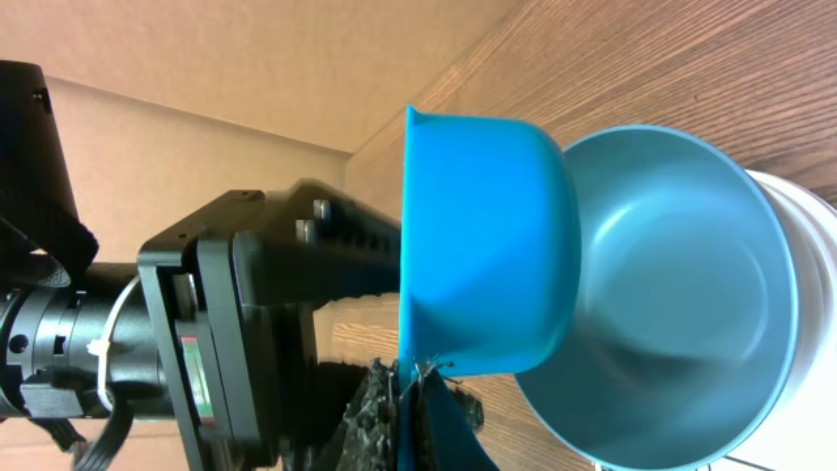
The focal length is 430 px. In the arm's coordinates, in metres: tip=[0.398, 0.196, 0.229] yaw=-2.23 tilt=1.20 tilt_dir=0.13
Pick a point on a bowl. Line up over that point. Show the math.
Bowl: at (651, 391)
Where the gripper would land: (803, 378)
Error right in the image: about -0.075 m
Error up in the image: about -0.011 m
Image right, in the arm's axes = (cos(yaw), sin(yaw)) = (cos(-2.23), sin(-2.23)) = (-0.612, -0.790)
Image up, in the arm's axes = (-sin(yaw), cos(yaw)) = (0.790, -0.612)
Move = error right * image right + error up * image up = -0.075 * (-0.612, -0.790) + (-0.011) * (0.790, -0.612) = (0.037, 0.066) m
Target = tip + move = (0.398, 0.196) + (0.037, 0.066) = (0.435, 0.262) m
Length of the move = sqrt(0.037^2 + 0.066^2) = 0.076 m
Lined up already (within 0.02 m)? 0.076 >= 0.02, so no
